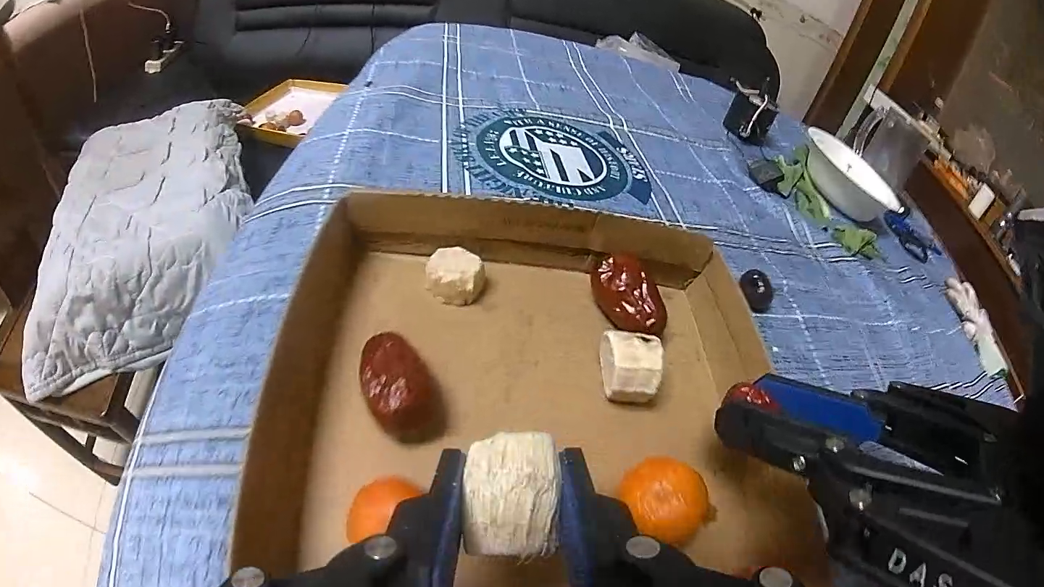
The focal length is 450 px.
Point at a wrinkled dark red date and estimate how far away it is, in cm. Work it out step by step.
Location: (398, 382)
Endpoints: (364, 398), (426, 367)
Apparent size = √((426 - 364)² + (398 - 367)²) = 69 px
Real size ≈ 2.5 cm
Depth = focal length · real size / apparent size = 450 · 2.5 / 69 = 16.3 cm
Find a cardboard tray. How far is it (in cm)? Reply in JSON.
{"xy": [284, 354], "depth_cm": 14.3}
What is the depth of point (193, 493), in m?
0.13
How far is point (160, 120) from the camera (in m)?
0.57
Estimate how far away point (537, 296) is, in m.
0.22
